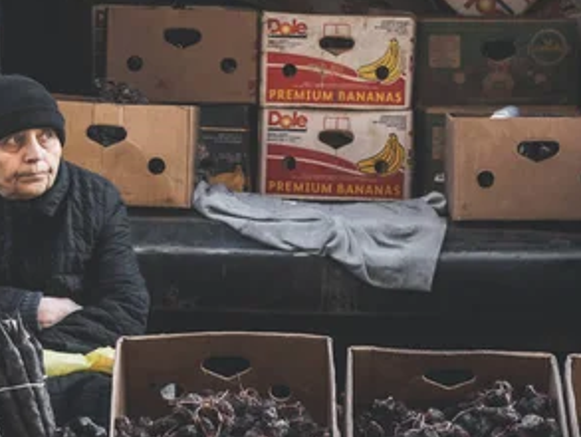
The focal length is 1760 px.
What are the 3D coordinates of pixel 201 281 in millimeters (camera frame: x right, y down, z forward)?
(-291, 204, 5727)

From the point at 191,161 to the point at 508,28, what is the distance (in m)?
1.36

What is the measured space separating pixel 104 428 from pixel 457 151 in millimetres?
1893

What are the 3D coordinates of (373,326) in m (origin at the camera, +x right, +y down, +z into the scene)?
(0.28, 0.36, 5.89)

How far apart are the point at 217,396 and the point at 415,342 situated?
144 centimetres

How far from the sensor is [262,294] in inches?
226

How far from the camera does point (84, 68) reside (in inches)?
280

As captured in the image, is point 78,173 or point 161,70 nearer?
point 78,173

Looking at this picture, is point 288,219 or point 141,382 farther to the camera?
point 288,219

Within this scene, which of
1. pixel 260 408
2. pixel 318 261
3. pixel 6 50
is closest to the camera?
pixel 260 408

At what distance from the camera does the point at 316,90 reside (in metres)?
6.34

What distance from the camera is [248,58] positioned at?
6388 mm

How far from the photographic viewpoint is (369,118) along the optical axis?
6.33 meters

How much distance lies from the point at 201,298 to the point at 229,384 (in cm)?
100

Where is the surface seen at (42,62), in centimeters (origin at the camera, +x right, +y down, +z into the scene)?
(-100, -63, 709)

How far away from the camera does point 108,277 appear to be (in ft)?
16.0

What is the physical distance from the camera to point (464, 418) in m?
4.54

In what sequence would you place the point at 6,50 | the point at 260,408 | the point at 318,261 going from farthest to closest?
1. the point at 6,50
2. the point at 318,261
3. the point at 260,408

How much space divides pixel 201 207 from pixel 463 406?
1638mm

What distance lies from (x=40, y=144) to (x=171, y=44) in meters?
1.79

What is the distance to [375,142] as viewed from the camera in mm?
6340

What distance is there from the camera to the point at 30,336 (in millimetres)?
4280

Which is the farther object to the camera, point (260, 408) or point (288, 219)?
point (288, 219)
